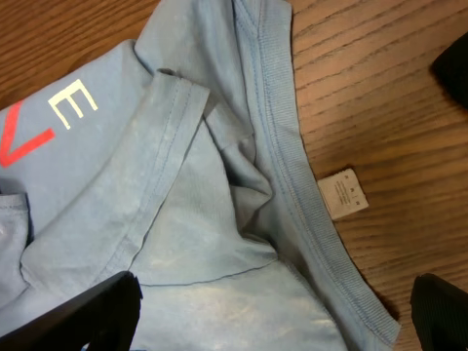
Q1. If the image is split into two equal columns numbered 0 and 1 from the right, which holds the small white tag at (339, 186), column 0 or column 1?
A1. Column 0

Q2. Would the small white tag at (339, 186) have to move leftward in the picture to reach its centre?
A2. Yes

